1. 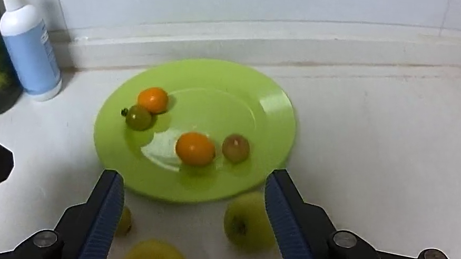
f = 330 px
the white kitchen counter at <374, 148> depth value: 31.3 centimetres
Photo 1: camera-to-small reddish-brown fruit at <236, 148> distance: 29.9 centimetres
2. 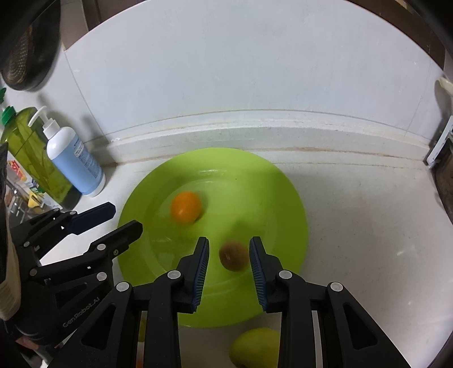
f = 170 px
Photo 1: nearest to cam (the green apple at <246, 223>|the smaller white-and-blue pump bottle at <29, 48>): the green apple
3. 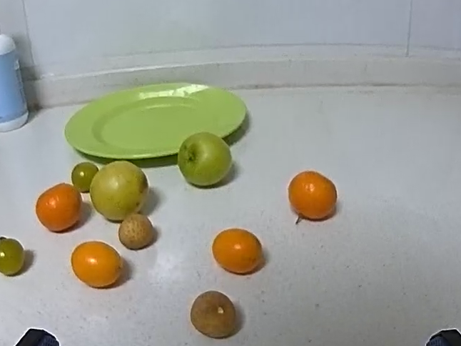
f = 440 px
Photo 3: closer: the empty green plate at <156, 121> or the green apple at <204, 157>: the green apple
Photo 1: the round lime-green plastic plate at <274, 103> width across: 21.6 centimetres
